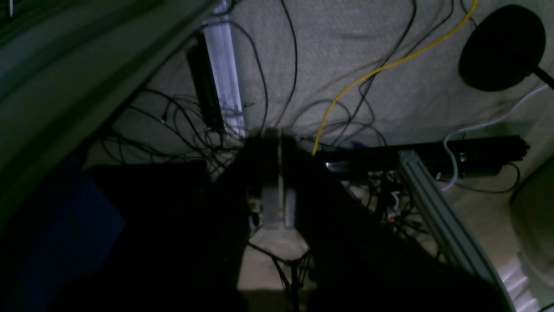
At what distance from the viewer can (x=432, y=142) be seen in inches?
29.40

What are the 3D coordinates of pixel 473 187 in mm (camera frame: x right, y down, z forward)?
(705, 112, 847)

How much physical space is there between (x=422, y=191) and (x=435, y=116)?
0.724ft

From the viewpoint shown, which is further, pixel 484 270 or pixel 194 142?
pixel 194 142

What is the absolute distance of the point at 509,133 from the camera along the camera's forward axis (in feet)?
2.39

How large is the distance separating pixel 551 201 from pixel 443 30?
2.294ft

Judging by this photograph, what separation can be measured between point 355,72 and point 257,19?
0.27 meters

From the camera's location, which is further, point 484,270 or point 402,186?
point 402,186

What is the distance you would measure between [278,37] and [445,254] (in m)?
0.65

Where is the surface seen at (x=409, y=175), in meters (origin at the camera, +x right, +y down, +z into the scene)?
(0.390, 0.058, 0.702)

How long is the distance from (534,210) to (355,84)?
787mm

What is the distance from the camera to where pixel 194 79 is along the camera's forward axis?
1.979 feet

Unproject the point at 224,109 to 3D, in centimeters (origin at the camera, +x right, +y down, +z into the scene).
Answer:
(-14.4, -12.6, 64.4)

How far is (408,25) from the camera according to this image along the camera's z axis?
0.54m

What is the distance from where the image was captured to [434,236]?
23.62 inches

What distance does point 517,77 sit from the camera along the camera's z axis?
0.61m

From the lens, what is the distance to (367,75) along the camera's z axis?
23.93 inches

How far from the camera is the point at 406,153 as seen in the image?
2.440ft

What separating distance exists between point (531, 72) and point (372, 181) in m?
0.49

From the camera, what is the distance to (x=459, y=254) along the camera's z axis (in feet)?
1.75

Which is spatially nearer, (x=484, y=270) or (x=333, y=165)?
(x=484, y=270)
